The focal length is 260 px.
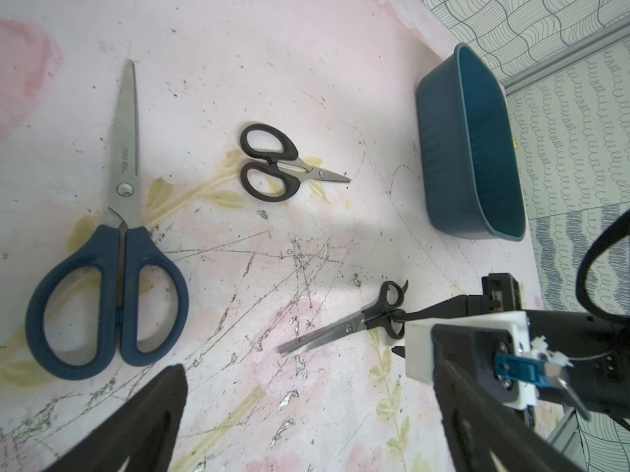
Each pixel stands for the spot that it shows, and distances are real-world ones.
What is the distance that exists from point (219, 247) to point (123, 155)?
0.248ft

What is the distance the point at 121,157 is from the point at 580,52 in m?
0.912

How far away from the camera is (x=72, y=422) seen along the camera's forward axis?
127 millimetres

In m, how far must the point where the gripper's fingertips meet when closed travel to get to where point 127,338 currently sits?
0.102

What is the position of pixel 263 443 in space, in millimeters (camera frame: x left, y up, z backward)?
(35, -130, -180)

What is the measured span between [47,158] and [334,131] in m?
0.216

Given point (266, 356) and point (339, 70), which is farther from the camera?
point (339, 70)

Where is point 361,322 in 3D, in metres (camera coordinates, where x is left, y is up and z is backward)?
(-0.043, -0.075, -0.249)

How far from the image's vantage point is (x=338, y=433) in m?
0.217

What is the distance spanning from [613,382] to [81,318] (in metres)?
0.291

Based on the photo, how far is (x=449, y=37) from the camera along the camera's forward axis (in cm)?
49.9

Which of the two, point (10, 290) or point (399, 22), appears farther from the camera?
point (399, 22)

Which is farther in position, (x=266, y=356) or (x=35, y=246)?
(x=266, y=356)

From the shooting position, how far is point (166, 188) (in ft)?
0.544

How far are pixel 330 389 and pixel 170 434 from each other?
15.6cm

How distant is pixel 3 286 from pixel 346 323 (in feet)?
0.701

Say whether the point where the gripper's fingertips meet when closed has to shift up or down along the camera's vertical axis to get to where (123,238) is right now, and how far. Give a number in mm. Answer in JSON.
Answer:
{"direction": "up", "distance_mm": 47}

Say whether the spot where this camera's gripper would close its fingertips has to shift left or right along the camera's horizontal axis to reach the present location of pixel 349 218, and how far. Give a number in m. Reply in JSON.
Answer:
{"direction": "right", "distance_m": 0.036}

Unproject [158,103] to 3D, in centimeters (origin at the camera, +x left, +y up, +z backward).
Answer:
(10.2, 8.1, -16.9)

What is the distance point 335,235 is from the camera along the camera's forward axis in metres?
0.247

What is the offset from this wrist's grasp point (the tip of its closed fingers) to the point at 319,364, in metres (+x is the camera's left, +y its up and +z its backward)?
(-0.005, -0.049, -0.120)

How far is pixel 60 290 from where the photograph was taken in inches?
5.14

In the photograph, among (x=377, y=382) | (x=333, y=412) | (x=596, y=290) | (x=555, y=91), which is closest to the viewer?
(x=333, y=412)

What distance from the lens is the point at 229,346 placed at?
0.576 ft

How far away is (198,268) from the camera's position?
6.71 inches

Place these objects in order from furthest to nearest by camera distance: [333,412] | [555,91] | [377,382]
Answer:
[555,91], [377,382], [333,412]

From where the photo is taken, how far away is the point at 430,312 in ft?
0.730
